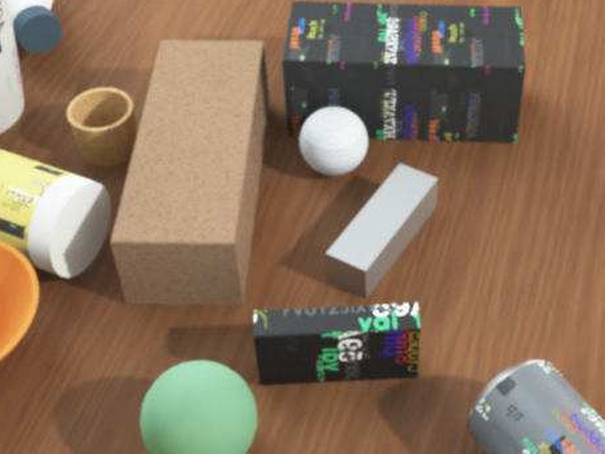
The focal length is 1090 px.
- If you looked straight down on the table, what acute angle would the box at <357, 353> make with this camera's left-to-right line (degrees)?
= 1
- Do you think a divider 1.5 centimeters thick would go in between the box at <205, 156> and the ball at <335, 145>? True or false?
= True
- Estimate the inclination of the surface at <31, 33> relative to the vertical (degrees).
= 0
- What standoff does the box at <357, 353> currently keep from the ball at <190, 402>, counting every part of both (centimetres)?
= 1.8
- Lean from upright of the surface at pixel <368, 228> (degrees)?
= 90
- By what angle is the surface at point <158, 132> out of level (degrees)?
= 0
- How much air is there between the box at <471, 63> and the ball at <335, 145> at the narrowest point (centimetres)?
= 0.4
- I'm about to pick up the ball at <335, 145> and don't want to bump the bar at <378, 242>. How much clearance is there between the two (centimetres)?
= 2.6
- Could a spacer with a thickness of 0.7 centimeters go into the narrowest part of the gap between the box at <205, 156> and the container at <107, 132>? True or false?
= True
